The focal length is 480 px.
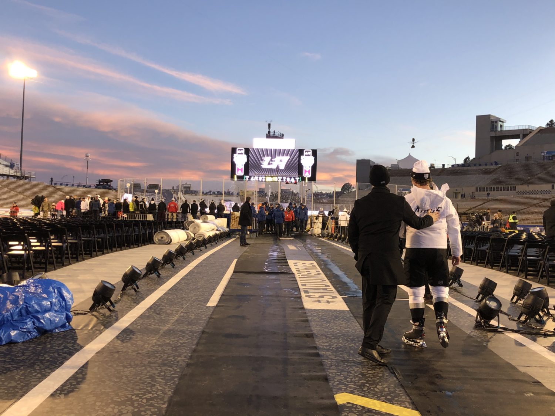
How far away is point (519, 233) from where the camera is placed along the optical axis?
13.7m

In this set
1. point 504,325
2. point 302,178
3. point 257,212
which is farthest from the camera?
point 302,178

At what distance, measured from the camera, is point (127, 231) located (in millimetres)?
17031

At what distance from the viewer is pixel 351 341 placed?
16.6 feet

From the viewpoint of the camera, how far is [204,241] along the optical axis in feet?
54.9

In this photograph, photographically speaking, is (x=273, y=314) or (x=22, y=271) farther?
(x=22, y=271)

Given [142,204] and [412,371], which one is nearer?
[412,371]

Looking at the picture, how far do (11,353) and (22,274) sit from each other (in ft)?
17.7

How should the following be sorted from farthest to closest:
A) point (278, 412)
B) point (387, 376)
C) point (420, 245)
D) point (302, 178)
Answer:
point (302, 178), point (420, 245), point (387, 376), point (278, 412)

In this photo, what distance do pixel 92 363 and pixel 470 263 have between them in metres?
12.3

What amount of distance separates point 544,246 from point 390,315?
5582 mm

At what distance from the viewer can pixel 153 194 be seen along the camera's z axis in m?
33.5

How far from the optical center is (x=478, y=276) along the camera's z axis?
1098 centimetres

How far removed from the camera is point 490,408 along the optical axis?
3396 millimetres

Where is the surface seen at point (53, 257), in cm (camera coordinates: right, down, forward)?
(-446, 100, 959)

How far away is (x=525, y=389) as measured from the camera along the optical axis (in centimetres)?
380

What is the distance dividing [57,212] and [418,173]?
1312 inches

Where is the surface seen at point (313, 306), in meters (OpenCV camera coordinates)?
(0.51, 1.40, 6.84)

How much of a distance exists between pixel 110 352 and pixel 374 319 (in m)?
2.46

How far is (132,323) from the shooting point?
221 inches

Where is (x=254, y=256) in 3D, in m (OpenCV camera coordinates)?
(-0.66, 1.40, 13.94)

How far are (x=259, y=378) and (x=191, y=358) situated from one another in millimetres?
791

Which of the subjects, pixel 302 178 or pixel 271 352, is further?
pixel 302 178
